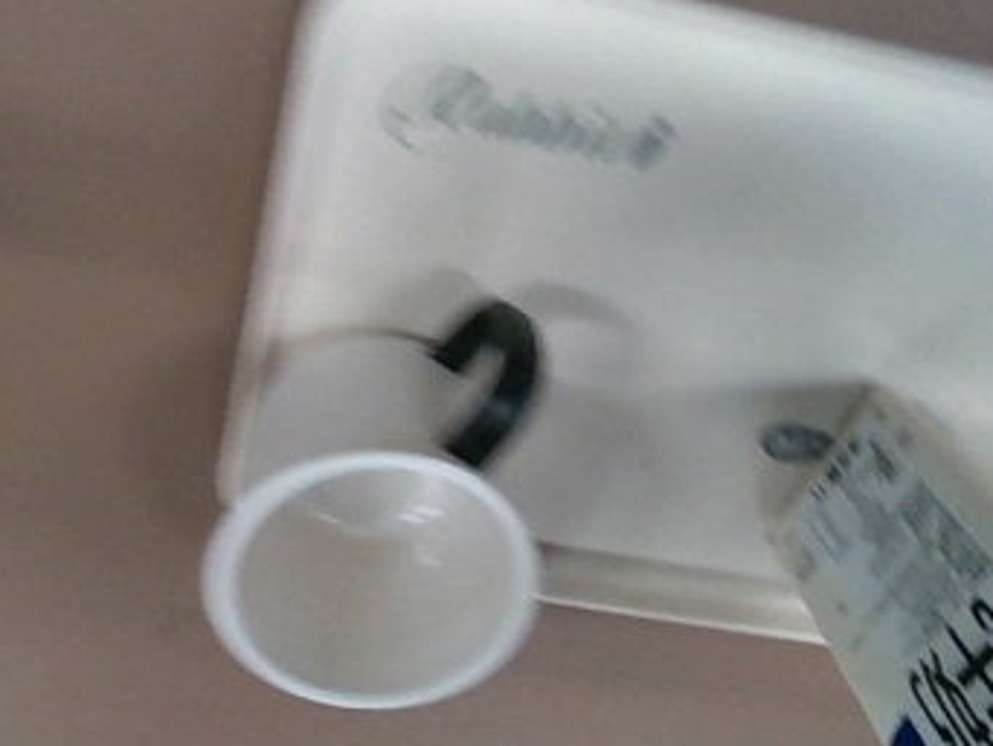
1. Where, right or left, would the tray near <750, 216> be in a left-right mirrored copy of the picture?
left
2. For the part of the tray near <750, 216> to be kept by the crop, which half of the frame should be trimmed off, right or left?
left
